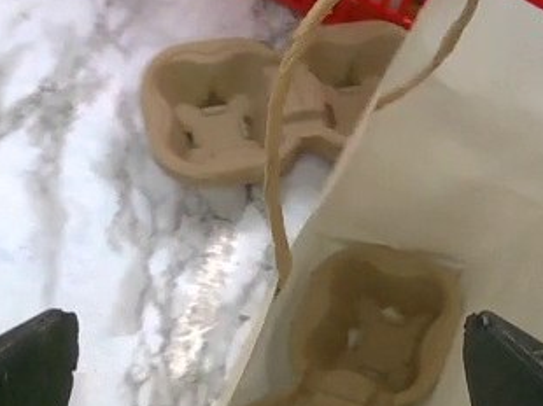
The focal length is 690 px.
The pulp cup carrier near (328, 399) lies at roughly four hundred six millimetres from the camera.
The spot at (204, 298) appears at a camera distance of four hundred eighty-three millimetres.
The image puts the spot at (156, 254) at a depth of four hundred ninety-two millimetres.
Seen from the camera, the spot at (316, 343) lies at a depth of four hundred twenty-nine millimetres.
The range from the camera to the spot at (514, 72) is two hundred ninety-four millimetres.
